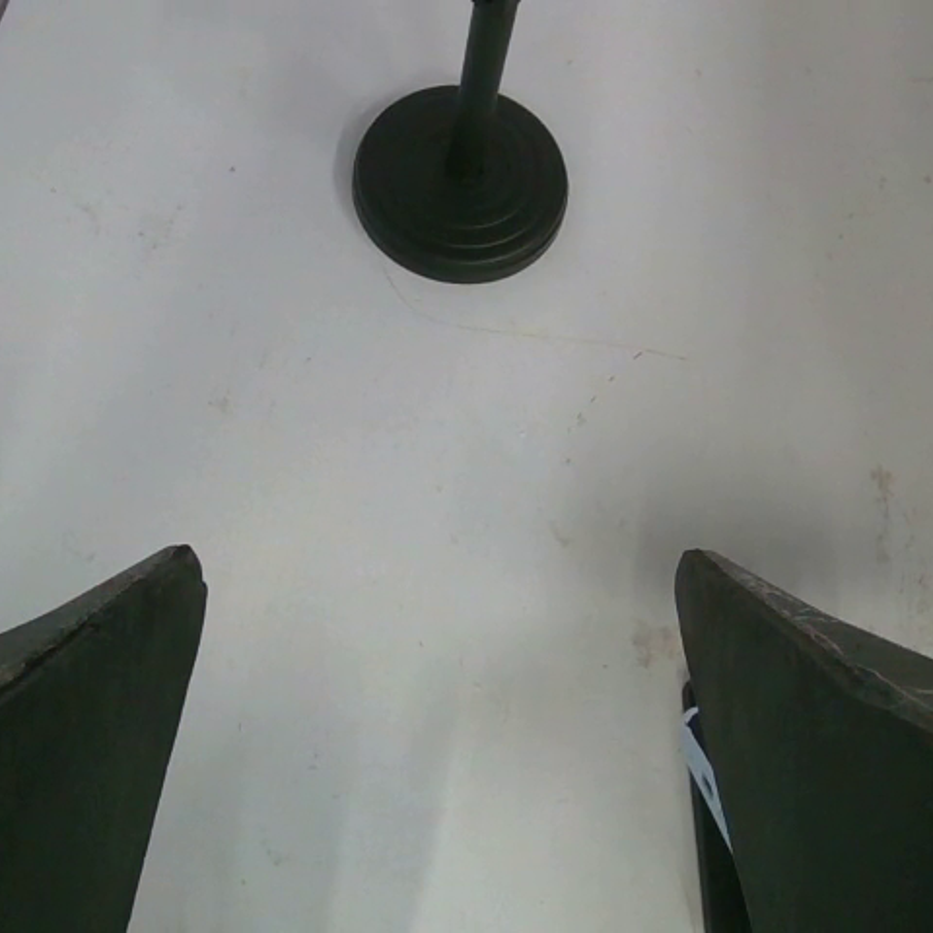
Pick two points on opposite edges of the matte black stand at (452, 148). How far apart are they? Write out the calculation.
Physical size ~ 10.4 cm
Edge pixels: (353, 177), (540, 124)
Apparent size = sqrt((540 - 353)**2 + (177 - 124)**2) = 194 px
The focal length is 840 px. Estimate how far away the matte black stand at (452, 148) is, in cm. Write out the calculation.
Depth = focal length * physical size / apparent size = 840 * 10.4 / 194 = 45.0 cm
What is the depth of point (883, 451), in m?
0.422
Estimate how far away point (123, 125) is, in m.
0.436
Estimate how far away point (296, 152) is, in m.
0.441
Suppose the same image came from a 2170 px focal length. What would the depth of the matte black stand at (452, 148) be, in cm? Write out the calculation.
Depth = focal length * physical size / apparent size = 2170 * 10.4 / 194 = 116.3 cm
